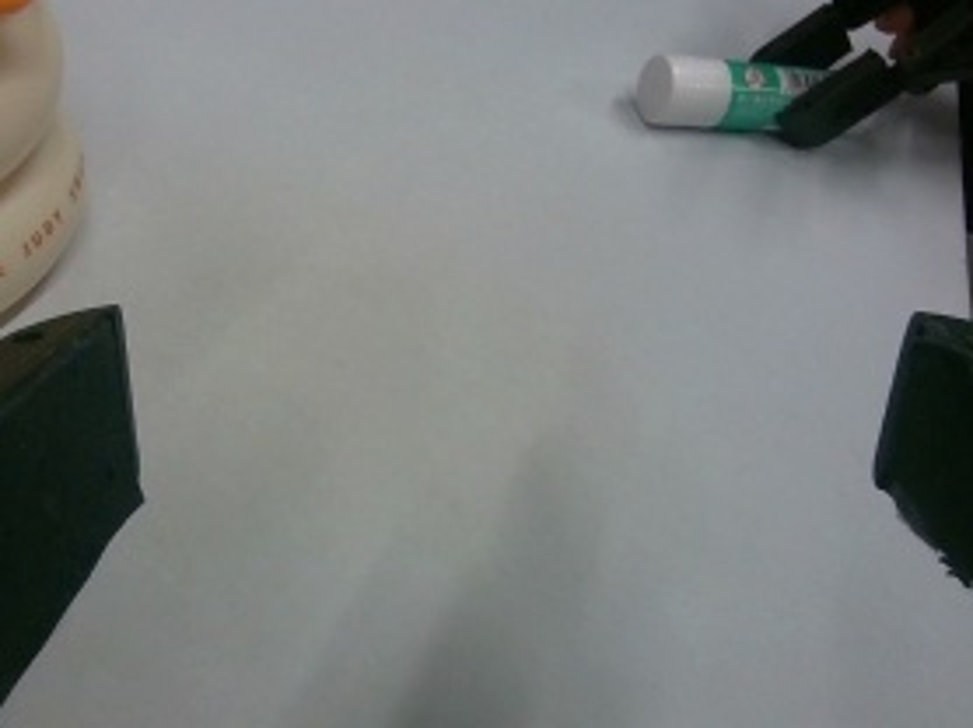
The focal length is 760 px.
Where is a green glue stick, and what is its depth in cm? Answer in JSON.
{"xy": [705, 92], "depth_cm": 27.9}
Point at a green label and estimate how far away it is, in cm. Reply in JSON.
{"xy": [764, 85], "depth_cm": 28.5}
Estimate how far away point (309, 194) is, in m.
0.230
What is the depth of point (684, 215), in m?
0.259
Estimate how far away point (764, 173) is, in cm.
28.8
